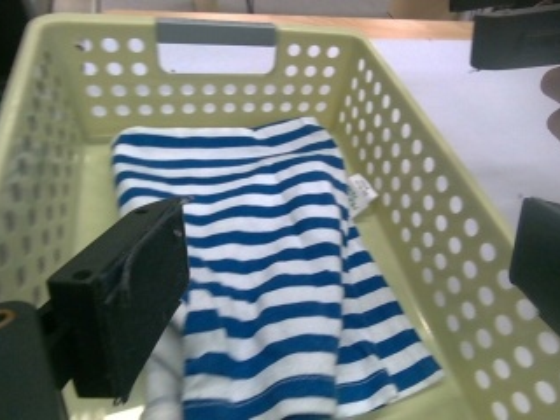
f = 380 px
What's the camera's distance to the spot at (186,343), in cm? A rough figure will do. 17cm
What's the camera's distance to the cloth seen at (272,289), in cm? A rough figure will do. 19cm
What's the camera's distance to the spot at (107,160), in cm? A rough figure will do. 27cm
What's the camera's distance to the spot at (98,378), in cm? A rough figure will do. 7cm
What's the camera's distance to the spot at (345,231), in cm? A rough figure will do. 24cm
